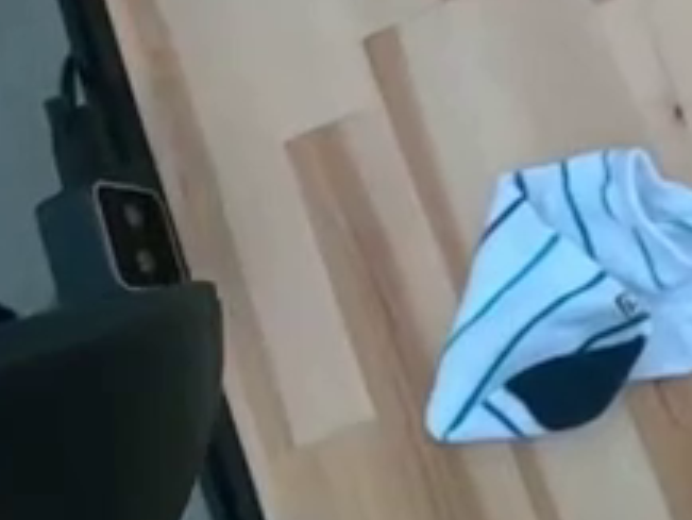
- From this vantage point, how far off is point (368, 282)?
- Point (368, 282) sits about 39.4cm away.
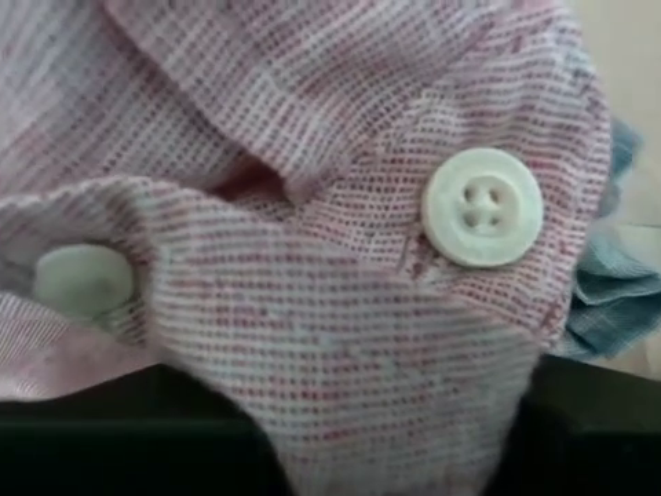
- From this vantage point, how far off is point (116, 75)?
- Point (116, 75) sits about 6.7cm away.
